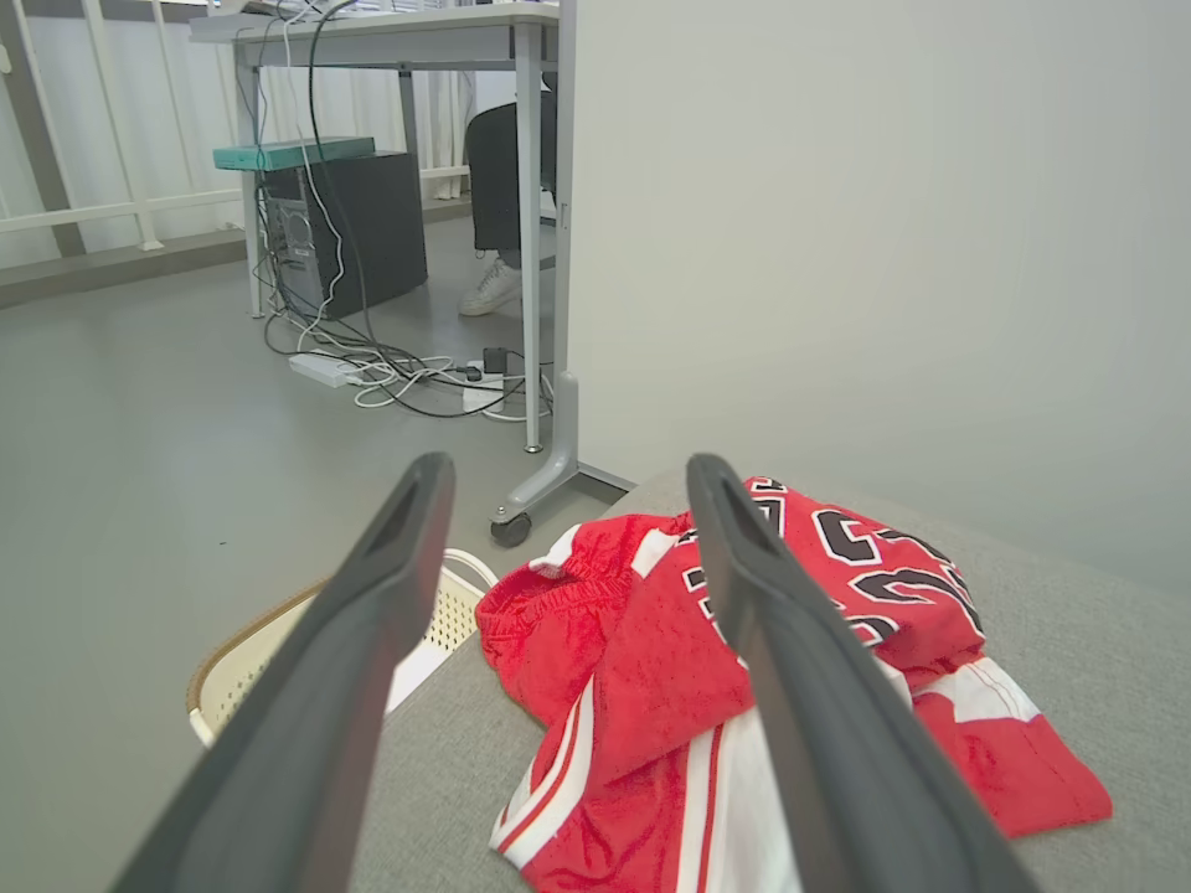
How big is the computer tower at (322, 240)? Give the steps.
Physical size ≈ 46.3 cm
Endpoints: (268, 249), (422, 225)
Size in the image = √((422 − 268)² + (249 − 225)²) = 156 px
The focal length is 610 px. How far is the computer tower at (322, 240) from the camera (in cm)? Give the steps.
Depth = focal length × physical size ÷ size in the image = 610 × 46.3 ÷ 156 = 181.0 cm
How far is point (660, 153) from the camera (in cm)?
78.3
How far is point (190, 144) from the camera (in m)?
2.258
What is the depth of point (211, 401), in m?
1.488
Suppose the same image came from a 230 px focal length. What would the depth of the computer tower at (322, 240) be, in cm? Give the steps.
Depth = focal length × physical size ÷ size in the image = 230 × 46.3 ÷ 156 = 68.3 cm
